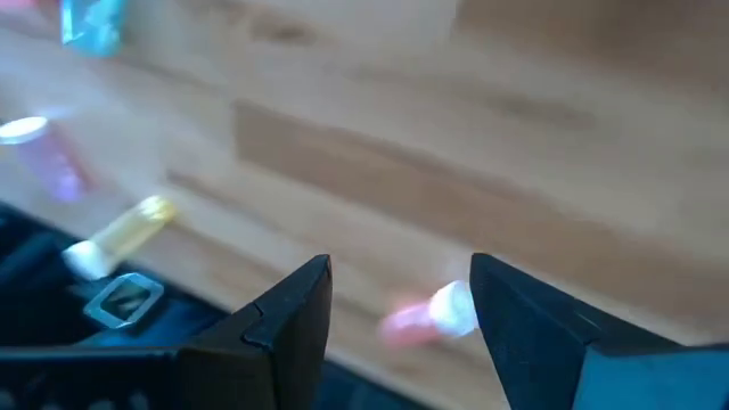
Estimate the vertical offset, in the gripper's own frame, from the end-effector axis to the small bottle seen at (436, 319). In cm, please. You'd move 8.2 centimeters down.
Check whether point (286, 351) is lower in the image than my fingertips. Yes.
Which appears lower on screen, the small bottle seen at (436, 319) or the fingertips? In the frame, the small bottle seen at (436, 319) appears lower than the fingertips.
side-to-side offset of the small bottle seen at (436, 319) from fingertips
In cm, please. Estimate: 2.6 centimeters right.
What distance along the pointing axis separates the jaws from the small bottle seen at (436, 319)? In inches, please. Close to 3.2 inches.
